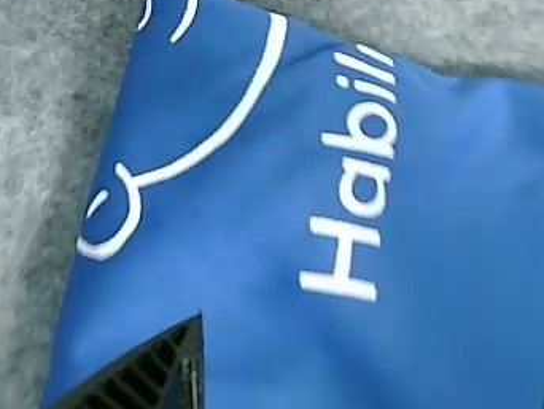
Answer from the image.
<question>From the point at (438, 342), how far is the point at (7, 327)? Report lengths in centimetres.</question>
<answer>I'd say 12.3 centimetres.</answer>
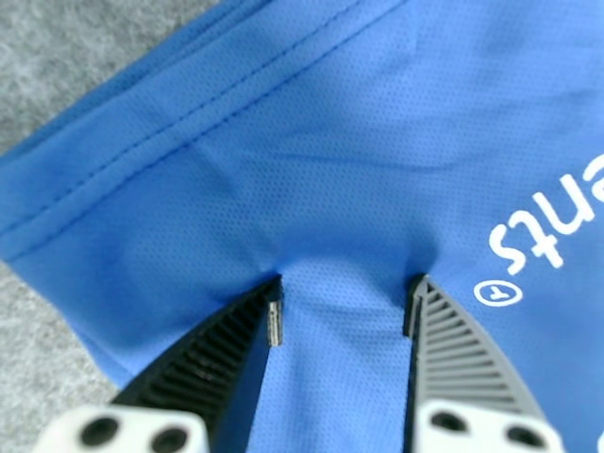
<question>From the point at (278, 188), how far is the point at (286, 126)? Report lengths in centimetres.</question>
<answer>I'd say 1.7 centimetres.</answer>
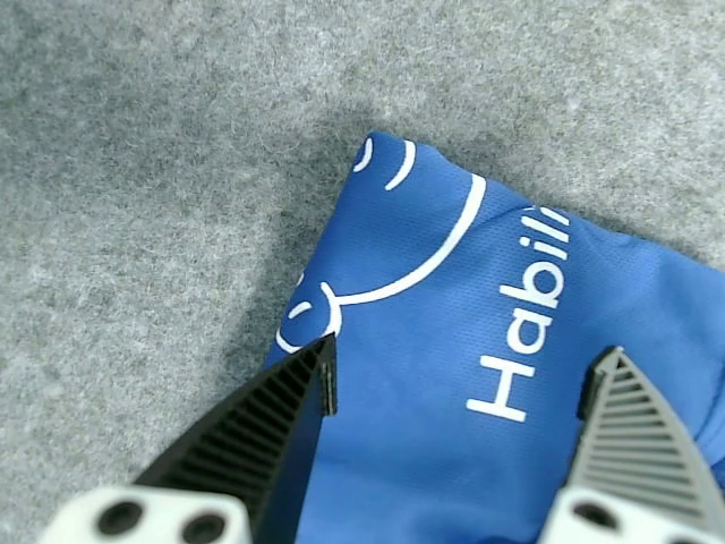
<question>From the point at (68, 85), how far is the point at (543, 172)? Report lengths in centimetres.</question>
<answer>I'd say 15.7 centimetres.</answer>
